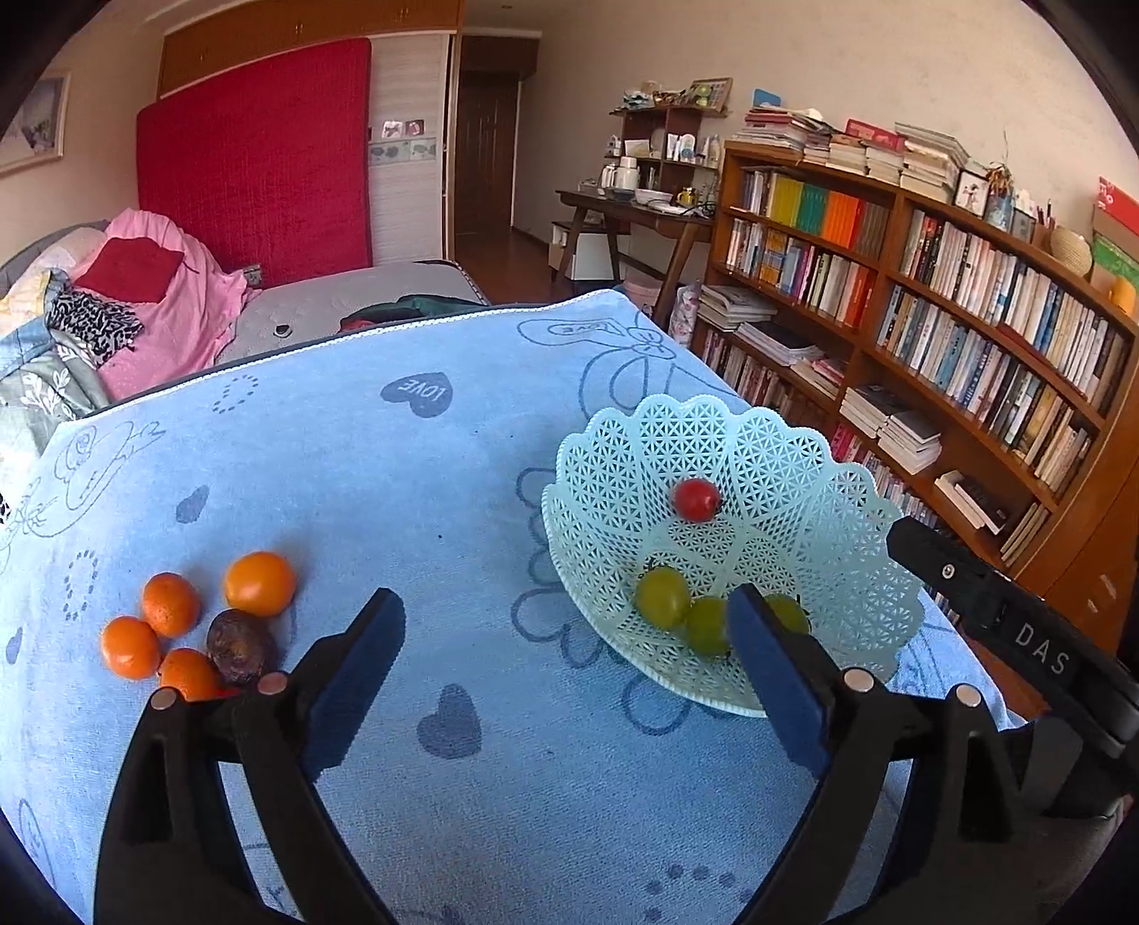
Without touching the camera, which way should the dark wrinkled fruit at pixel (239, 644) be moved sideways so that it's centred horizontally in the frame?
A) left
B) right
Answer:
B
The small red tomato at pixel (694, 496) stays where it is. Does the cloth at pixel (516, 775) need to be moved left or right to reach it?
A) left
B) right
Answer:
B
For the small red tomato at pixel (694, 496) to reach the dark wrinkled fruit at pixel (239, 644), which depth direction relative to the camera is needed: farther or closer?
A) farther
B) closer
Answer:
B
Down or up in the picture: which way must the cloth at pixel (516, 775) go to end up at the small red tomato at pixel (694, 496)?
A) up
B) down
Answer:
A
